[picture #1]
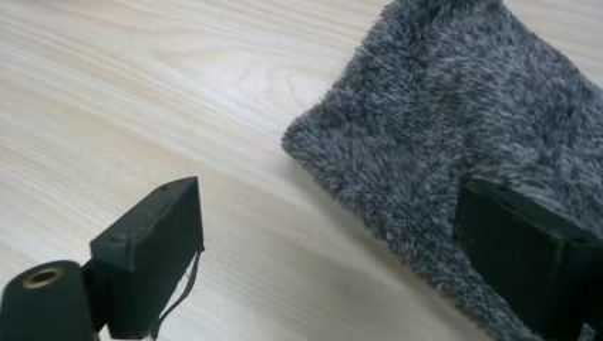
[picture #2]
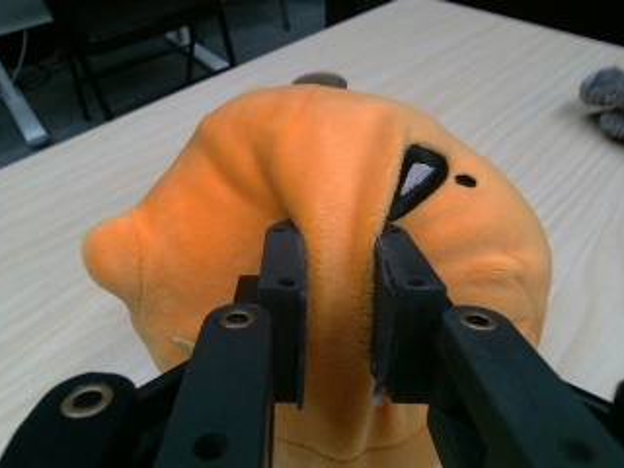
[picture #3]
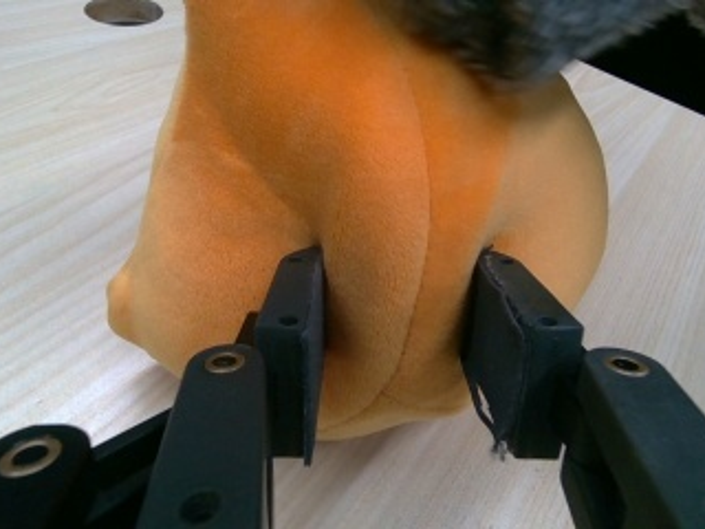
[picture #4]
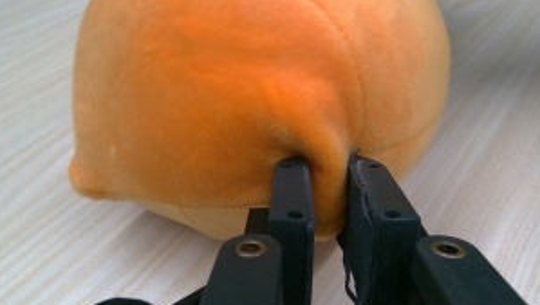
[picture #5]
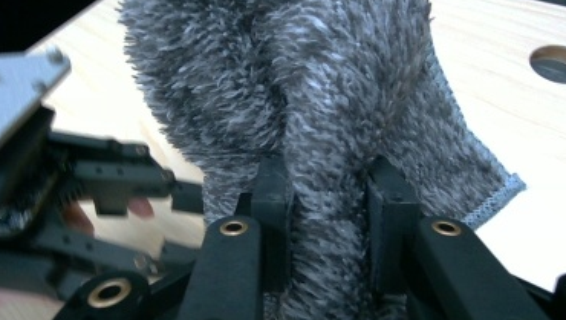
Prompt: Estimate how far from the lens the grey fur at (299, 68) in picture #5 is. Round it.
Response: About 8 centimetres.

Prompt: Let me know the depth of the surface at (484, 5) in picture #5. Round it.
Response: About 35 centimetres.

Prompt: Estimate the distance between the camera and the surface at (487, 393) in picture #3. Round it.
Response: About 9 centimetres.

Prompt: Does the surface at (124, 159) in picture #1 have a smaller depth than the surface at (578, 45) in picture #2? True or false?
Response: True.

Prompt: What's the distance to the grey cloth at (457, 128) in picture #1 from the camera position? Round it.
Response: About 14 centimetres.

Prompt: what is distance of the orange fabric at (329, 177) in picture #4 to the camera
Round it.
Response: About 10 centimetres.

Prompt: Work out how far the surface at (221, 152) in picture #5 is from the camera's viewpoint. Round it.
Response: About 9 centimetres.

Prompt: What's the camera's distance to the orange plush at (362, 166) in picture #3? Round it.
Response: About 9 centimetres.

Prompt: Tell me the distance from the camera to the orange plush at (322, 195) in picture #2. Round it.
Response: About 10 centimetres.

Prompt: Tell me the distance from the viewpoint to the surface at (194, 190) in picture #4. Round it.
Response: About 11 centimetres.

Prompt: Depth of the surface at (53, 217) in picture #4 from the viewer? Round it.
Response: About 18 centimetres.

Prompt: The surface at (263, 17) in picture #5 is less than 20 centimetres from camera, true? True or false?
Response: True.

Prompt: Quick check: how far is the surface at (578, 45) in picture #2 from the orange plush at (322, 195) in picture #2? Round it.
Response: About 45 centimetres.

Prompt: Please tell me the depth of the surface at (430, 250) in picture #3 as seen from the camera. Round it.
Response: About 9 centimetres.

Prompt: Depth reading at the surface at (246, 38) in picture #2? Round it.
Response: About 212 centimetres.

